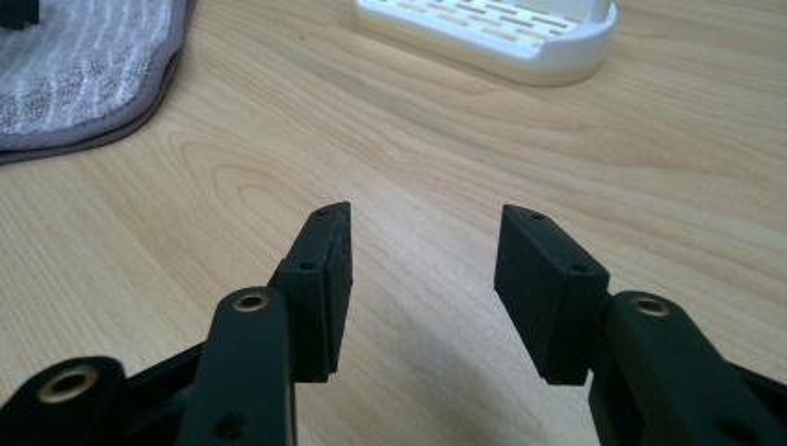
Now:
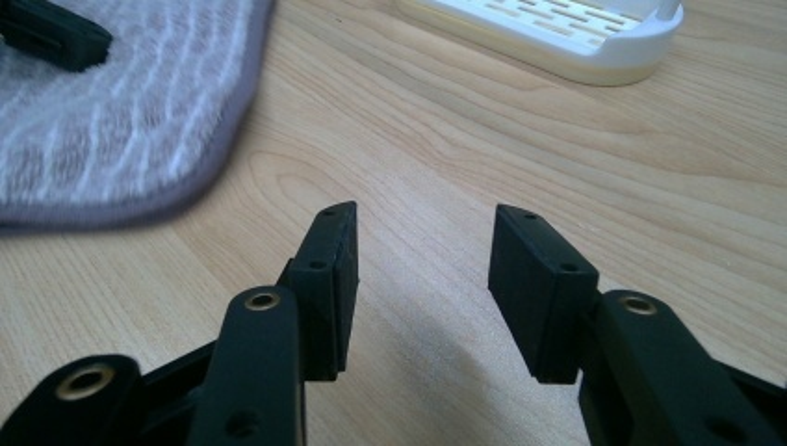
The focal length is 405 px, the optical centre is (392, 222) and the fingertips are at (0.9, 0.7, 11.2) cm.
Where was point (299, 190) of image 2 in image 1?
[258, 200]
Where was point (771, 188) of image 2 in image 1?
[697, 175]
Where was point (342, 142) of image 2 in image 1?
[299, 152]
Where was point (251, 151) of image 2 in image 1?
[214, 165]
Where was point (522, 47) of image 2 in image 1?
[471, 54]
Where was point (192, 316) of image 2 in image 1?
[154, 321]
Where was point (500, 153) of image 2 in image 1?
[446, 155]
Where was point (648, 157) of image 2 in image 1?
[585, 151]
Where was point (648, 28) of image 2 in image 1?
[584, 31]
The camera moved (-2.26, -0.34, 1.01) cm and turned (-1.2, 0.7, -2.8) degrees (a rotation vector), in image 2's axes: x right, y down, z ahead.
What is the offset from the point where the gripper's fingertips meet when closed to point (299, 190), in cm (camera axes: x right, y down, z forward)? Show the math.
In image 1: (258, 200)
Lens distortion: small
Corrected for the turn = (258, 200) rotated by (1.2, -0.7, 2.8) degrees = (254, 185)
Disparity in x = 254 - 299 = -45 px
Pixels from centre = 254 - 392 = -138 px
Depth = (focal length · move right - pixels from centre · move ahead) / disparity = (405 · (-2.26) - (-138) · 1.01) / (-45) = (-915.3 - (-139.38)) / (-45) = -775.92 / (-45) = 17.2 cm
Right of the camera = (x - centre x) · depth / focal length = (299 - 392) · 17.2 / 405 = -3.9 cm
Down from the camera = (y - centre y) · depth / focal length = (190 - 222) · 17.2 / 405 = -1.4 cm
From the fingertips = (right, down, depth) - fingertips = (-3.9, -1.4, 17.2) - (0.9, 0.7, 11.2) = (-4.8, -2.1, 6.0) cm
Is that point where the fingertips would close? no
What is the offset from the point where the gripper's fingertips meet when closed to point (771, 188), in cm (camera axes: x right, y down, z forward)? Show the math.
In image 1: (697, 175)
Lens distortion: small
Corrected for the turn = (697, 175) rotated by (1.2, -0.7, 2.8) degrees = (692, 182)
Disparity in x = 692 - 771 = -79 px
Pixels from centre = 692 - 392 = 300 px
Depth = (focal length · move right - pixels from centre · move ahead) / disparity = (405 · (-2.26) - 300 · 1.01) / (-79) = (-915.3 - 303) / (-79) = -1218.3 / (-79) = 15.4 cm
Right of the camera = (x - centre x) · depth / focal length = (771 - 392) · 15.4 / 405 = 14.4 cm
Down from the camera = (y - centre y) · depth / focal length = (188 - 222) · 15.4 / 405 = -1.3 cm
From the fingertips = (right, down, depth) - fingertips = (14.4, -1.3, 15.4) - (0.9, 0.7, 11.2) = (13.5, -2.0, 4.2) cm
Is that point where the fingertips would close? no
